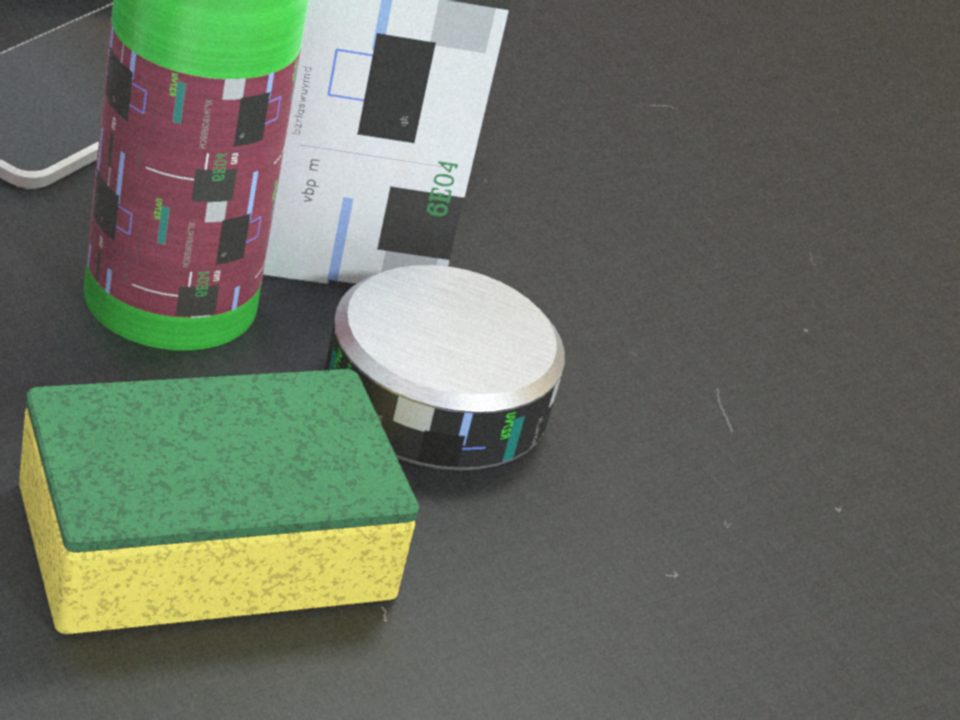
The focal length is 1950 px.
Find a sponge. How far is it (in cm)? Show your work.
Location: (211, 498)
Endpoints: (27, 513), (403, 473)
Span in the image = √((403 - 27)² + (513 - 473)²) = 378 px
Actual span ≈ 12.0 cm
Depth = focal length × actual span / span in the image = 1950 × 12.0 / 378 = 61.9 cm
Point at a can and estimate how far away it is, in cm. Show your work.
Location: (449, 364)
Endpoints: (329, 345), (556, 390)
Span in the image = √((556 - 329)² + (390 - 345)²) = 231 px
Actual span ≈ 8.3 cm
Depth = focal length × actual span / span in the image = 1950 × 8.3 / 231 = 70.1 cm
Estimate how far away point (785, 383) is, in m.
0.78
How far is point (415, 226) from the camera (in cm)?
75.7
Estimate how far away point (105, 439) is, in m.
0.61
